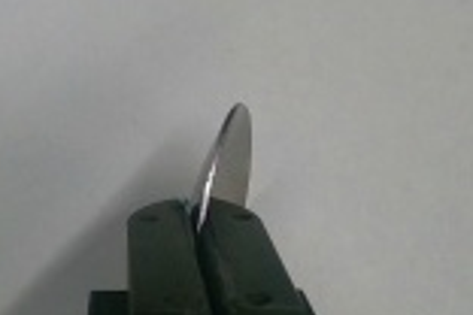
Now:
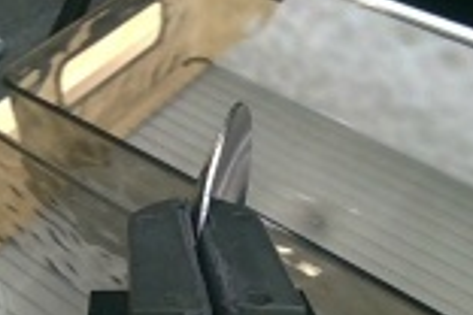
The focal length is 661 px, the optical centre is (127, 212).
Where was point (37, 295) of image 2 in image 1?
out of view
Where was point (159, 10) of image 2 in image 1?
out of view
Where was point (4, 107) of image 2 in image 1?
out of view
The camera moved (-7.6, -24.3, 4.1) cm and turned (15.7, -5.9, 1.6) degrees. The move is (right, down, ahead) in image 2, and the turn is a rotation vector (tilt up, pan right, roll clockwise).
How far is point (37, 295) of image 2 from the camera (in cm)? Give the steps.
In image 1: out of view, so can't triangulate
Depth by eye ≈ 29.8 cm
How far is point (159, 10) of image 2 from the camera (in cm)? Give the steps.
In image 1: out of view, so can't triangulate
Depth by eye ≈ 35.8 cm
